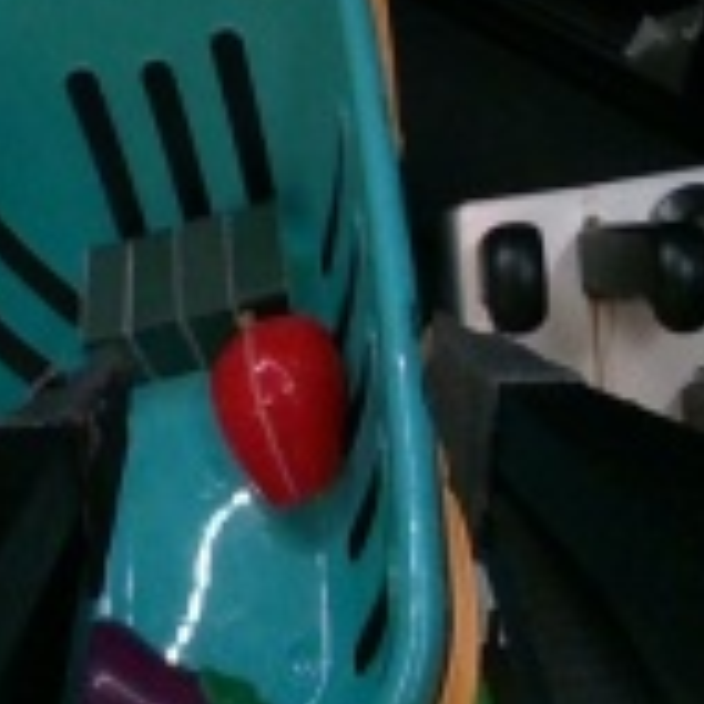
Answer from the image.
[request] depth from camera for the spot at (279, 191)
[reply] ~388 millimeters
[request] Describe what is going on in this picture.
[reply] A gripper with two dark jaws is over the side of a glossy plastic container with slots in its walls, one jaw inside and one outside. Inside are a shiny rounded object, a dark block and part of something purple. Outside, to the right, is a pale panel with black parts on a dark background.
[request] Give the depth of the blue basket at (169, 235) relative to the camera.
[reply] ~365 millimeters
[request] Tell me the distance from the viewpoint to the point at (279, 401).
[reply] ~325 millimeters
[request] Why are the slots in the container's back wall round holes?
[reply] They aren't round; they're long and narrow.
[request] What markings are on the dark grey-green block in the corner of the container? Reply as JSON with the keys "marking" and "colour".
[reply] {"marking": "thin lines running across it", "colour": "pale grey"}
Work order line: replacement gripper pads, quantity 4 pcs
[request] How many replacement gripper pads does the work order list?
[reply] 4 pcs
